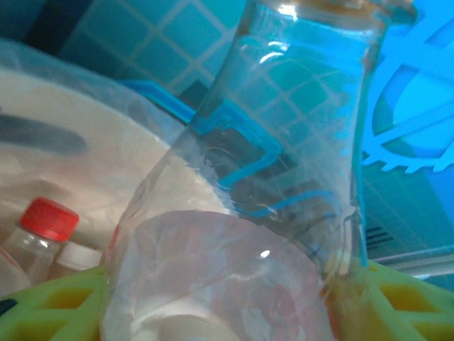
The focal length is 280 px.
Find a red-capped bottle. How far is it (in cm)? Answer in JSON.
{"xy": [48, 220], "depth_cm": 16.3}
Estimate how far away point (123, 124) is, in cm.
14.4
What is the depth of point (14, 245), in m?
0.16
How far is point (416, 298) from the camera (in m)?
0.06
